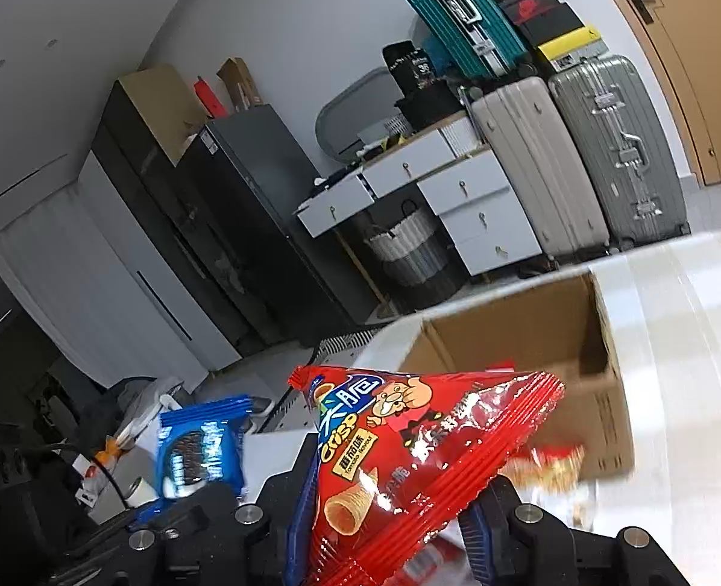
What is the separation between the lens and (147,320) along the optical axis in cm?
331.9

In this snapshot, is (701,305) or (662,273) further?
(662,273)

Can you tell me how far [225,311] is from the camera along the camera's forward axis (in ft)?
10.119

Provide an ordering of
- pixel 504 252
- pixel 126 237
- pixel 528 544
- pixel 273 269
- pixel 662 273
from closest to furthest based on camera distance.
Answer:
pixel 528 544 → pixel 662 273 → pixel 504 252 → pixel 273 269 → pixel 126 237

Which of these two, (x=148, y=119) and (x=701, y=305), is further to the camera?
(x=148, y=119)

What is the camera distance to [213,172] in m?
2.119

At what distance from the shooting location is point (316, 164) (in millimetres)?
2419

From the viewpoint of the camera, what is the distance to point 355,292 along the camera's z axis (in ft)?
7.704

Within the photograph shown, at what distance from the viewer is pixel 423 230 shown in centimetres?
196.0

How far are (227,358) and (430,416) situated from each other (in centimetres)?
363.4

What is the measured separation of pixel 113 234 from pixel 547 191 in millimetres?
3746

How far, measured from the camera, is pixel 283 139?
2.297 metres

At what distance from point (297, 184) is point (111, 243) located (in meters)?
2.370

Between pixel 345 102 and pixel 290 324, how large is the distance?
1.559m

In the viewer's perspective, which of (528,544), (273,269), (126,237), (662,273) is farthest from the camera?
(126,237)

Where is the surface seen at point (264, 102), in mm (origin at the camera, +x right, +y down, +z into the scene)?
(-691, -1379, 2332)

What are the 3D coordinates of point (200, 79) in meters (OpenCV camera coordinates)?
(-1.202, -1.647, 2.258)

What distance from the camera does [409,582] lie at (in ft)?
0.805

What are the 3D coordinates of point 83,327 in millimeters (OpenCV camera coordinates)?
(-2687, 197, 2839)

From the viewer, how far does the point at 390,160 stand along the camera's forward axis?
68.30 inches

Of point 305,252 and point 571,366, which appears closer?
point 571,366

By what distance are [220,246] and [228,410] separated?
253.2cm

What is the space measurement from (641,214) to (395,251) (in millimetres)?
1260
